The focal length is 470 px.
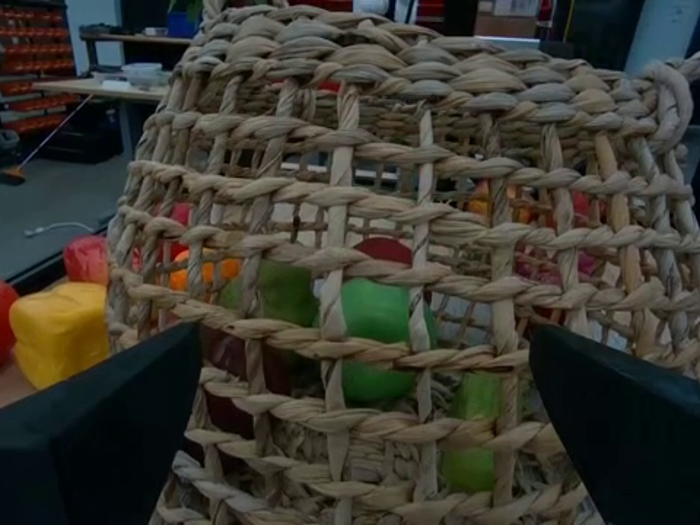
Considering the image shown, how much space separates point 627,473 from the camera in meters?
0.08

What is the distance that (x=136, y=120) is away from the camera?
306.8cm

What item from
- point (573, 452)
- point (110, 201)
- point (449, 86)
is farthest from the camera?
point (110, 201)

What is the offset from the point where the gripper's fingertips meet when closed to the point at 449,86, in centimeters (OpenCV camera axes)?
(2.1, -6.8, 2.1)

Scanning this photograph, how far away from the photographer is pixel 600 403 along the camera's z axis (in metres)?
0.09

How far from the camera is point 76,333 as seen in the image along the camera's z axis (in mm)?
304

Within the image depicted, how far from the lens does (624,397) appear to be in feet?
0.26

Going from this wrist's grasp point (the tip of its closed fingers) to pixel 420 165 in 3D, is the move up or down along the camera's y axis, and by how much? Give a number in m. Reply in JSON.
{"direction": "up", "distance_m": 0.044}

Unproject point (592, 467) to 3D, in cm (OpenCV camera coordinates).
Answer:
(4.5, 3.8, 8.9)

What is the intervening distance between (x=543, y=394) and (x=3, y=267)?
287.8 cm

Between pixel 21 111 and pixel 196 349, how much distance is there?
461.0 cm

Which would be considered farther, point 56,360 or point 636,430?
point 56,360

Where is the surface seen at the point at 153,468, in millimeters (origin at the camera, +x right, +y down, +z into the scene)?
(-35, 36, 81)

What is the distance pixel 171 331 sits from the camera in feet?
0.31

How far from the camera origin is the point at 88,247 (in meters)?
0.41

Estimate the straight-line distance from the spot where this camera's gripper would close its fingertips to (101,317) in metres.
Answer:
0.27

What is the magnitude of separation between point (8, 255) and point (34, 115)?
187.5 cm

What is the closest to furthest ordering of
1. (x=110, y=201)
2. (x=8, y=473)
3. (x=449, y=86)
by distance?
1. (x=8, y=473)
2. (x=449, y=86)
3. (x=110, y=201)

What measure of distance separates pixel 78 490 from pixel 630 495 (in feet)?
0.28

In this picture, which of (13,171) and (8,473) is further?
(13,171)

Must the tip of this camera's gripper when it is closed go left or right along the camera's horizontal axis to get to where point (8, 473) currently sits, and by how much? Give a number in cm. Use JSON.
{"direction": "left", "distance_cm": 4.2}

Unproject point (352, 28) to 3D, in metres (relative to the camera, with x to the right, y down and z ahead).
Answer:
(0.000, -0.070, 0.142)

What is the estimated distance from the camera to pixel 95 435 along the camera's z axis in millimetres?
63

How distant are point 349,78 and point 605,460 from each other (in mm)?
106

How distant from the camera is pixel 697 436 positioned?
0.07 m

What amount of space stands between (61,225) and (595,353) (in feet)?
10.64
